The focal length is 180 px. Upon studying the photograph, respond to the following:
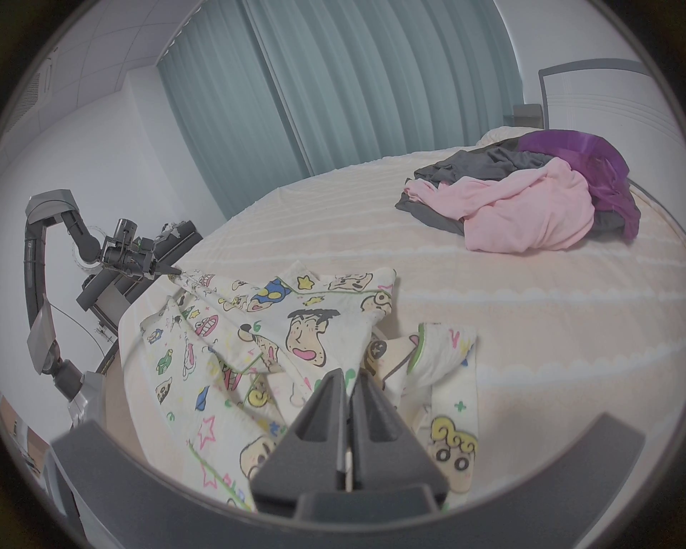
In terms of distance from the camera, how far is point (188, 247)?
182.0 cm

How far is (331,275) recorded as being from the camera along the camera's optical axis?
24.8 centimetres

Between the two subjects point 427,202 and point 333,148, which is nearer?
point 427,202

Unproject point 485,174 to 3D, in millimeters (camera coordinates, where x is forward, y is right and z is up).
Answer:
(216, 219, 151)

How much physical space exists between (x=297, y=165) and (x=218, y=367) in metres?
1.687

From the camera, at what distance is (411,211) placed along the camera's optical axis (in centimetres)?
31.4

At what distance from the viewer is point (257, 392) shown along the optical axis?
141mm

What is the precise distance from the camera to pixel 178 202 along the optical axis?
1.754m

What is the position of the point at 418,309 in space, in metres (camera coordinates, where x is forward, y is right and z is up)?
(0.165, 0.072, -0.033)

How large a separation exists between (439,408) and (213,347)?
243 mm

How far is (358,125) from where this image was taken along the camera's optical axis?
3.720 feet

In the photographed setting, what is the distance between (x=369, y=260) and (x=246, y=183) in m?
2.075

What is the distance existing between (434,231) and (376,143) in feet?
4.282

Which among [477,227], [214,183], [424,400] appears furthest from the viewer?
[214,183]

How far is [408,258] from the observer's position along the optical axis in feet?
0.740

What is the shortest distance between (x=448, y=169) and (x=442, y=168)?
0.072 ft

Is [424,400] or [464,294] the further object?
[464,294]

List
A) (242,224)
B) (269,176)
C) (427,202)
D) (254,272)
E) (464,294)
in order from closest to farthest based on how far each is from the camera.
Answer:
(464,294), (427,202), (254,272), (242,224), (269,176)

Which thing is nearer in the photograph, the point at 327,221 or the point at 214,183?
the point at 327,221

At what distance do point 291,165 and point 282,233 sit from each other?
53.65 inches

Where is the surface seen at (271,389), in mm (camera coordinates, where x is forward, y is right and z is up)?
(146, -64, -105)

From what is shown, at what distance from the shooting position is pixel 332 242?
0.321 m

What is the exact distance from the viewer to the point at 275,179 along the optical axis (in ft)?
5.299
